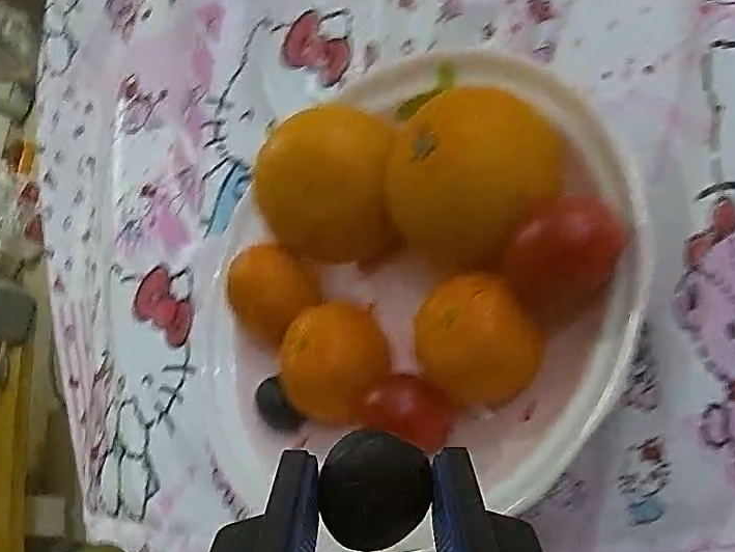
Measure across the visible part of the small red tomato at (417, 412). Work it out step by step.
Physical span ≈ 3.0 cm
Opposite edges: (368, 391), (451, 427)
Span in the image = √((451 - 368)² + (427 - 391)²) = 90 px
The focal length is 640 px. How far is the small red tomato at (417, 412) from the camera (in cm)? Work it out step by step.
Depth = focal length · physical span / span in the image = 640 · 3.0 / 90 = 21.3 cm
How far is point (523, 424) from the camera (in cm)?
19.9
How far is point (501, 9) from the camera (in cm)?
24.2
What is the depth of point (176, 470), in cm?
29.0
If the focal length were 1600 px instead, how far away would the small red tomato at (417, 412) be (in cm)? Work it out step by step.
Depth = focal length · physical span / span in the image = 1600 · 3.0 / 90 = 53.3 cm
